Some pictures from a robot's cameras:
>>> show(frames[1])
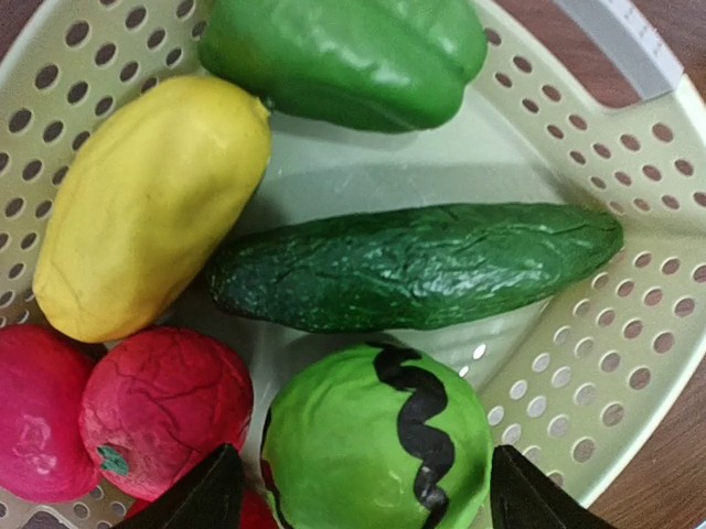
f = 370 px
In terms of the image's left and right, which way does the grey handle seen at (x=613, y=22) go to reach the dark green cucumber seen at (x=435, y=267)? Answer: left
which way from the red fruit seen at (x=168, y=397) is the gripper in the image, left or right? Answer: right
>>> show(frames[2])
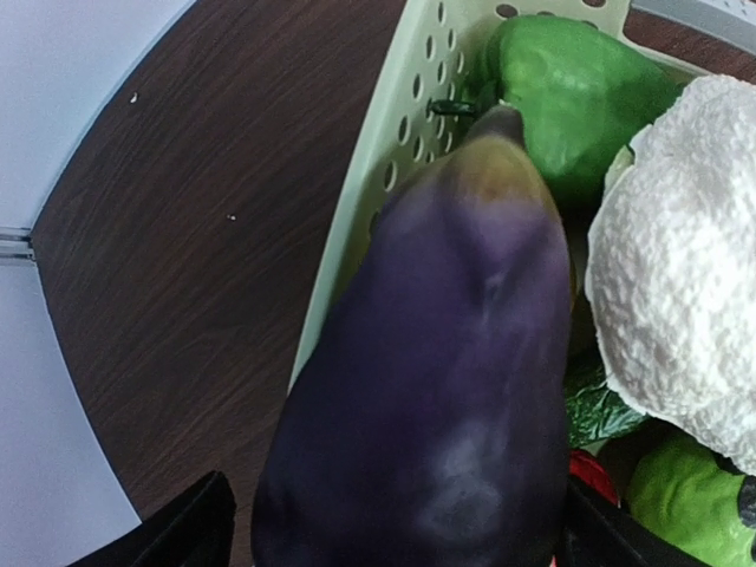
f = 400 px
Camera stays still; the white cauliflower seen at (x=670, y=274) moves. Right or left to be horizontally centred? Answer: left
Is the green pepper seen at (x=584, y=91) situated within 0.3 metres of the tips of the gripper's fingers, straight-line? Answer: yes
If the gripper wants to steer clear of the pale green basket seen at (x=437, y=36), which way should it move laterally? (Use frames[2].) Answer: left
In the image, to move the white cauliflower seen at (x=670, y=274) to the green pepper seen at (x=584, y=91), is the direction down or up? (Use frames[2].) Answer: up
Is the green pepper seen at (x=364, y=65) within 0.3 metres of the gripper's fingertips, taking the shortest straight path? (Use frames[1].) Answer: yes
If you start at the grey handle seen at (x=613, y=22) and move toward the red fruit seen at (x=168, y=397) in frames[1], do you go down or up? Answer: down
